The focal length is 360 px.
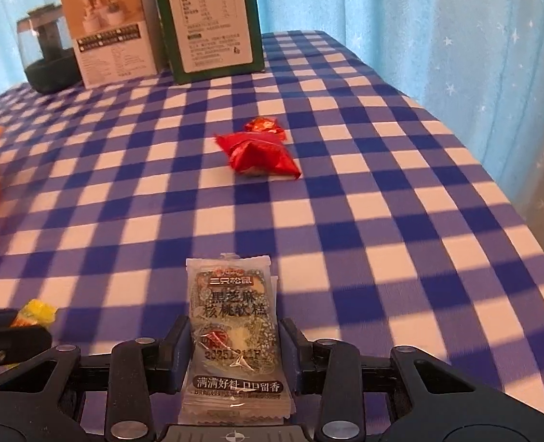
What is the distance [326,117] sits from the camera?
0.359 m

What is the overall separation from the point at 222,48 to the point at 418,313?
1.332ft

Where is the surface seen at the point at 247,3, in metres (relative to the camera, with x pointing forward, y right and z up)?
(0.405, -0.025, 0.282)

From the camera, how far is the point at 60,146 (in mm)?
368

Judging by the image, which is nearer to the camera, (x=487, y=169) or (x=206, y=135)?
(x=206, y=135)

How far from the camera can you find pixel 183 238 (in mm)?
245

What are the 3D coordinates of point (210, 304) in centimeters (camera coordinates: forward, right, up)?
(14.0, -2.4, -3.3)

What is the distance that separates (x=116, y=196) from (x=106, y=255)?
0.069m

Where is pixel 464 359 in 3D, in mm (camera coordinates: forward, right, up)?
(164, 105, -72)

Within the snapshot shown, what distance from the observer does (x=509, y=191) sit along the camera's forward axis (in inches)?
35.96

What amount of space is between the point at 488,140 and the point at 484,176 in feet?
2.020

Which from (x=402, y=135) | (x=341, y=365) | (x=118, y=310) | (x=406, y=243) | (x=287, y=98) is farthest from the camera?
(x=287, y=98)

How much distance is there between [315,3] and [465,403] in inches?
29.94

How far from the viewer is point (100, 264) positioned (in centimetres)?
23.1

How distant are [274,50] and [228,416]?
56.5 cm

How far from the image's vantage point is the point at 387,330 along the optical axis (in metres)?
0.183

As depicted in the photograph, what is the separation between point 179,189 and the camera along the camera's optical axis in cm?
28.7

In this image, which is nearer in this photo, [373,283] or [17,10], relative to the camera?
[373,283]

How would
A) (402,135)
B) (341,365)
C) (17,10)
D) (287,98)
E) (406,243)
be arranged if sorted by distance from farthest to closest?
(17,10) > (287,98) > (402,135) > (406,243) > (341,365)

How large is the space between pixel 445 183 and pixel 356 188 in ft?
0.258

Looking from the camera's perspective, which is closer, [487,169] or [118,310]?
[118,310]

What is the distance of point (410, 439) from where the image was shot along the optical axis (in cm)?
5.2

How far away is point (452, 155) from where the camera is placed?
0.989ft
